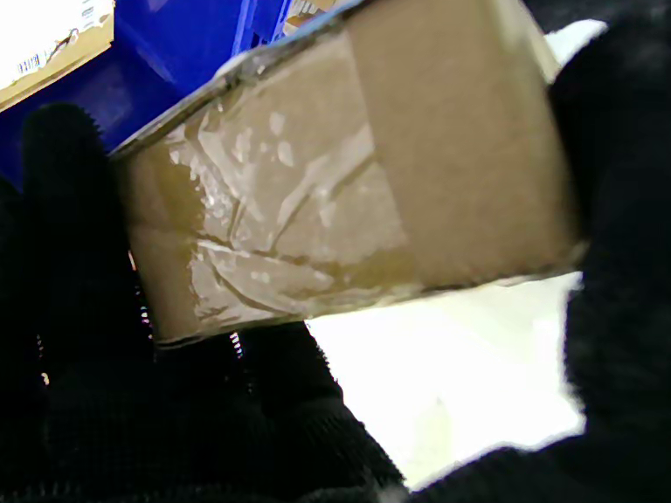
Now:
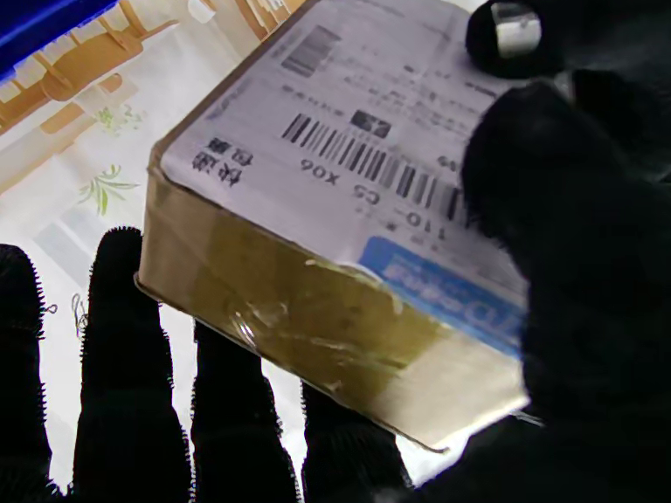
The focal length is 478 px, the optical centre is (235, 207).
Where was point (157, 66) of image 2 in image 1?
hidden
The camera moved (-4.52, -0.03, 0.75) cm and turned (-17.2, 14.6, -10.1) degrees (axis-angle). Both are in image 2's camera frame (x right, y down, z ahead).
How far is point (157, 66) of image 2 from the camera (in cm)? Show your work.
Match in image 1: hidden, so can't triangulate
Estimated depth ≈ 75.2 cm
